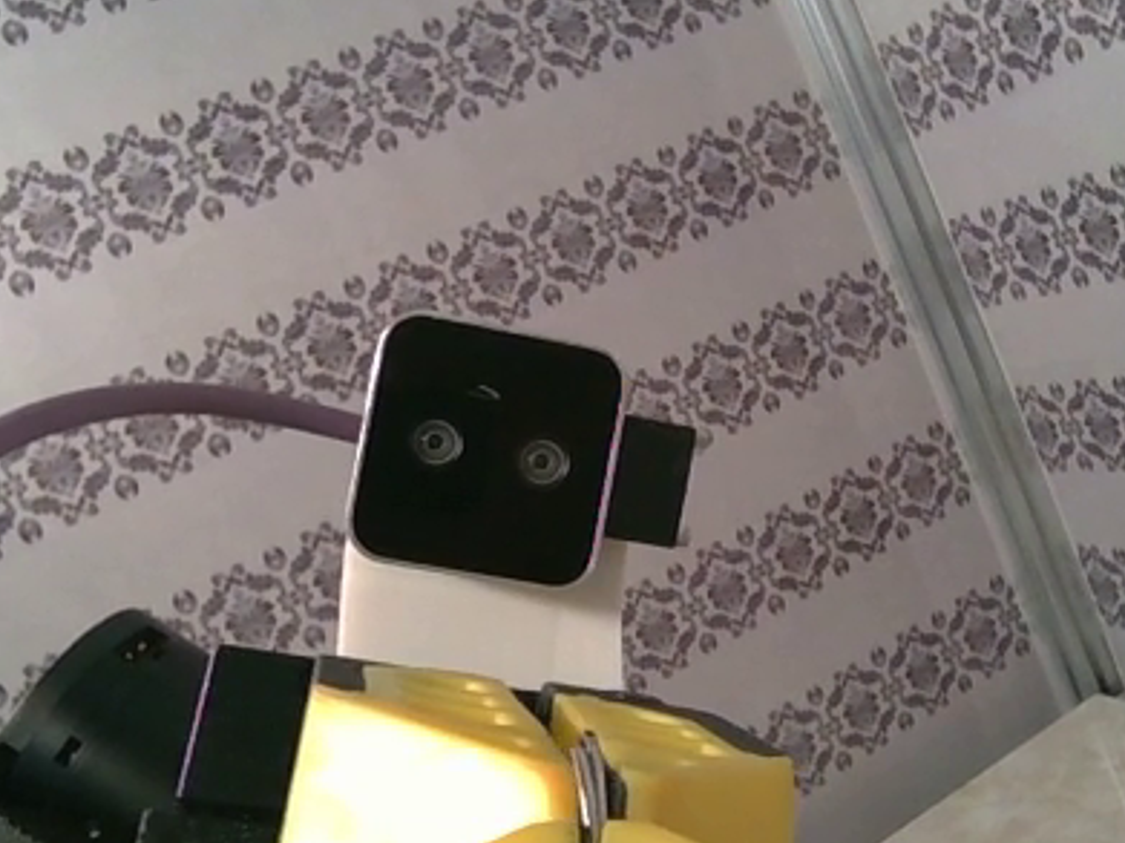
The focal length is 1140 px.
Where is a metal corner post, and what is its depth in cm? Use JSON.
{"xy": [910, 231], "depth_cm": 83.9}
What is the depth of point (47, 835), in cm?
23.2
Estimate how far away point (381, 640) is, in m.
0.198
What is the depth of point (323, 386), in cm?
72.6
